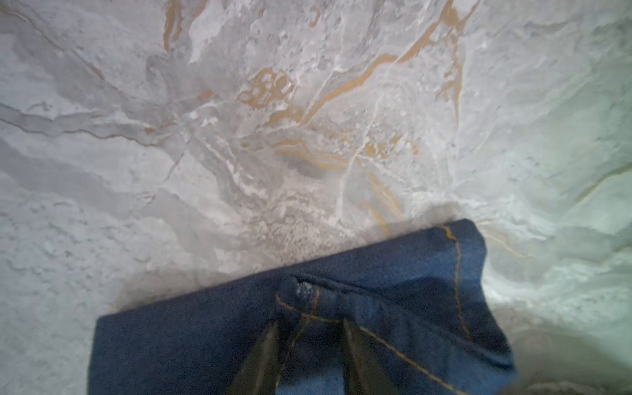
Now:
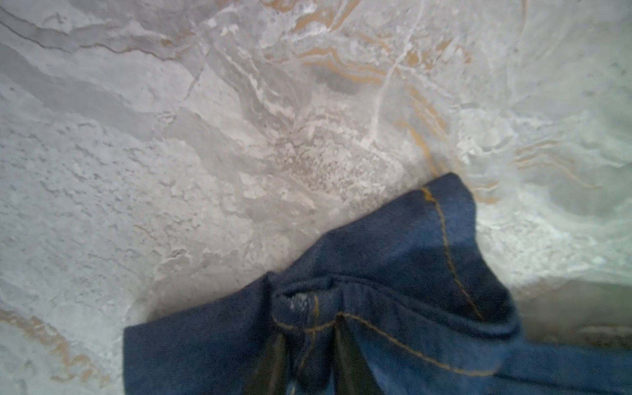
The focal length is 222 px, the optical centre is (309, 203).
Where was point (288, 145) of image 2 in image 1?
[262, 223]
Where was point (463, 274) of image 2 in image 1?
moved
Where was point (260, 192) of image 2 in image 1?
[235, 267]
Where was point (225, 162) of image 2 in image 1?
[201, 239]
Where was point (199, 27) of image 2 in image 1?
[181, 118]
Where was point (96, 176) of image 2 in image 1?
[68, 253]
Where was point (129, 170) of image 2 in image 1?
[103, 247]
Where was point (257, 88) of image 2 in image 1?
[233, 172]
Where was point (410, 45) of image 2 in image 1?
[367, 139]
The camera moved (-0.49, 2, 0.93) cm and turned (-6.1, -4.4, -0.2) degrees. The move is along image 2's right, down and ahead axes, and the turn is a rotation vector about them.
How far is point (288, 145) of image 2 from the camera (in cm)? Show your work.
Match in image 1: (262, 223)
Lens distortion: small
Without the rotation = (262, 223) rotated by (6.1, 4.4, 0.2) degrees = (280, 199)
Shift in y = 199 - 145 = 54 px
Pixels from centre = 199 - 203 = -4 px
Depth = (focal length × move down - pixels from centre × move ahead) / shift = (222 × 2 - (-4) × 0.93) / 54 = (444 - (-3.72)) / 54 = 447.72 / 54 = 8.3 cm
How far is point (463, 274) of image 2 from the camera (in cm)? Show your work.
Match in image 1: it moved, so can't triangulate
Depth by eye ≈ 9.0 cm
